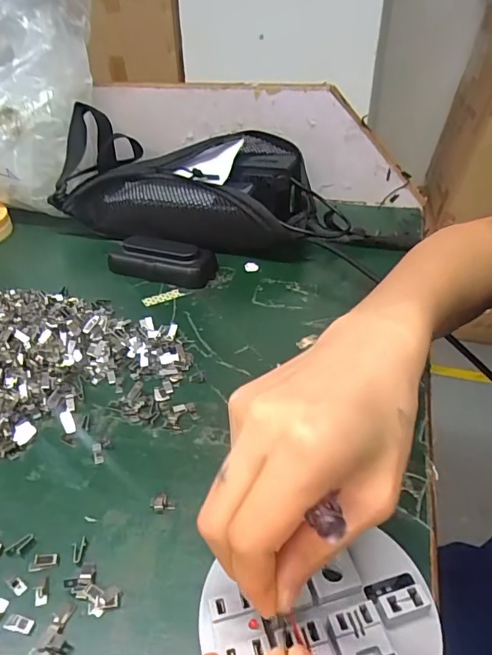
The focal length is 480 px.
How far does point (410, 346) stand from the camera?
0.696 feet

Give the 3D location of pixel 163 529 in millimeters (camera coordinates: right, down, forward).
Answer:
(-45, 109, 257)

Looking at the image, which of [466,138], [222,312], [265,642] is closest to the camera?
[265,642]

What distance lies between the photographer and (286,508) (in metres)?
0.160

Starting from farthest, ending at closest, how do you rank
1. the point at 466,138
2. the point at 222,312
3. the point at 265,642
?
the point at 466,138 > the point at 222,312 > the point at 265,642

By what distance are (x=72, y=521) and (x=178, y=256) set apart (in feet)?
0.857

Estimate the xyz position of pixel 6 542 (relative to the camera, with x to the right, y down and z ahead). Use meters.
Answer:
(-0.127, 0.114, 0.252)

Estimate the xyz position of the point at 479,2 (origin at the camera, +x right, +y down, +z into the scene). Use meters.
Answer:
(0.966, -1.344, 1.965)

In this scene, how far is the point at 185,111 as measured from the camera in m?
0.590

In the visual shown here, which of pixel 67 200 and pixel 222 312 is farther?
pixel 67 200

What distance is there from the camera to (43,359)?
35.5 centimetres

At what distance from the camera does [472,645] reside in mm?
298

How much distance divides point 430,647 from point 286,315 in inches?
10.31

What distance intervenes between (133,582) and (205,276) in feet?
0.936

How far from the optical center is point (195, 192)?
48.9 centimetres

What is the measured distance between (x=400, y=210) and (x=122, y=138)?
13.76 inches

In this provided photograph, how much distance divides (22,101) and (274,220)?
11.81 inches

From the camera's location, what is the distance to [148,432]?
31.4cm

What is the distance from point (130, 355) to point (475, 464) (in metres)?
0.911

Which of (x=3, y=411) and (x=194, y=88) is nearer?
(x=3, y=411)

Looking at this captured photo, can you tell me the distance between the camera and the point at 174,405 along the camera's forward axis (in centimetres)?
33.0

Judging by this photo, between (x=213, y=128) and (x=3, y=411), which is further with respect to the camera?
(x=213, y=128)

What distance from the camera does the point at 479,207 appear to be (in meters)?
1.275
